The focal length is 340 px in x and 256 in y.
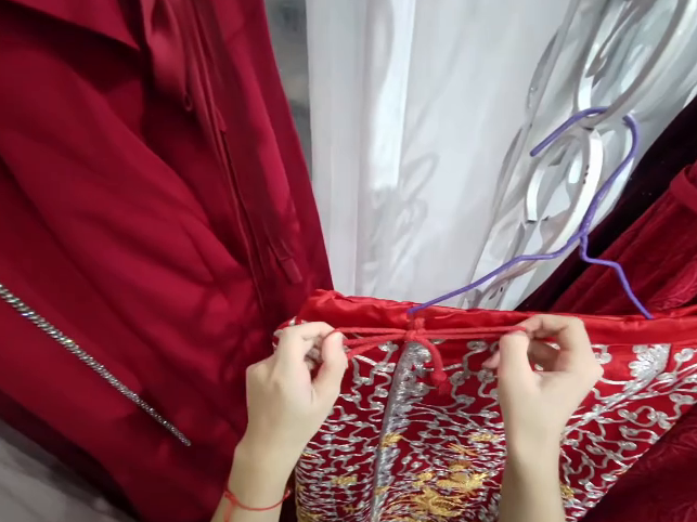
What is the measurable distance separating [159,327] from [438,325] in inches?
10.96

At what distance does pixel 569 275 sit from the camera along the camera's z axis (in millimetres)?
489

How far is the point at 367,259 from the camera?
61.5 centimetres

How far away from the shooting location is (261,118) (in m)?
0.378

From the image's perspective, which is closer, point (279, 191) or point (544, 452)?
point (544, 452)

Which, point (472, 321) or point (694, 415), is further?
point (694, 415)

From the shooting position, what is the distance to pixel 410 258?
690 millimetres

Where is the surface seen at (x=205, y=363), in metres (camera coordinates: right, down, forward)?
(-0.166, 0.163, 0.407)

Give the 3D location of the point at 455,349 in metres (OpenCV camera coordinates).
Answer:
(0.089, 0.098, 0.262)

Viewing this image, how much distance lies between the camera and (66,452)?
0.427 metres

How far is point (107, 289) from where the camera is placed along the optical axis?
316 millimetres

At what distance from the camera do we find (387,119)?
493 millimetres

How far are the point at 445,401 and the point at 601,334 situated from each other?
15.5cm

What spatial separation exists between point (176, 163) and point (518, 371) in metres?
0.355

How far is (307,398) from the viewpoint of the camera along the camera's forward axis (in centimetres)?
21.5

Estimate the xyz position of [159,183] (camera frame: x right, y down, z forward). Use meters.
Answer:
(-0.129, -0.068, 0.284)

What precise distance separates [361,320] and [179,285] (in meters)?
0.191

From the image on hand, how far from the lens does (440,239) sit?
0.659 m

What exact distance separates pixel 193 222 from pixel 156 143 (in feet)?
0.300

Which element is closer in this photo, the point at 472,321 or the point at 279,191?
the point at 472,321

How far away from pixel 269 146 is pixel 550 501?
0.470 meters
